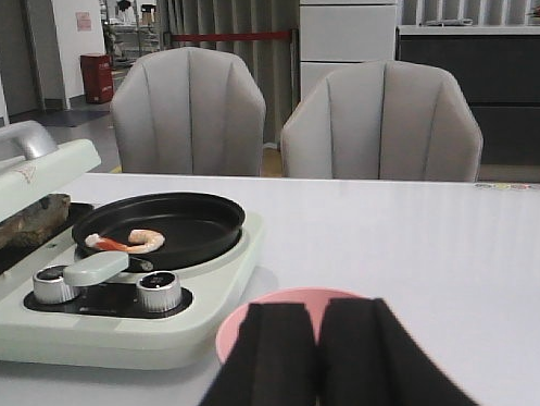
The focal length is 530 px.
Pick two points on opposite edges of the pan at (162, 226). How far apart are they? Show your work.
Actual span ≈ 15.7 cm
Opposite edges: (73, 231), (241, 231)
Span in the image = 241 - 73 = 168 px
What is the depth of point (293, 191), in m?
0.864
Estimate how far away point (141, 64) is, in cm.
173.2
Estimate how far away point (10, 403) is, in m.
0.395
